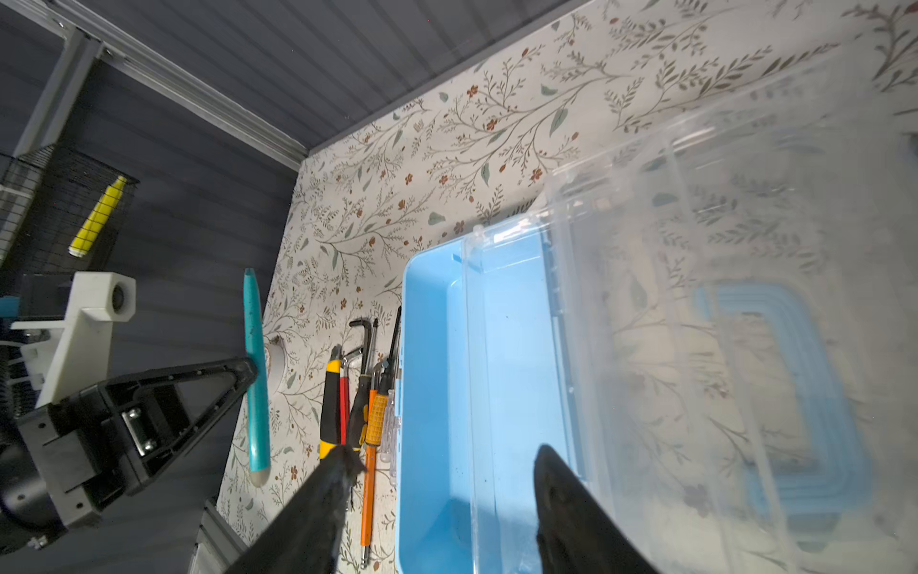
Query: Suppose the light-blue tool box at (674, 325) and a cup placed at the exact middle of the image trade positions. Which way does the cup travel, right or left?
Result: right
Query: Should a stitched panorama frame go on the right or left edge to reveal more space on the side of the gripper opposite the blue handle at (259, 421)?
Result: right
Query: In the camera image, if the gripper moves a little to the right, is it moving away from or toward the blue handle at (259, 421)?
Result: away from
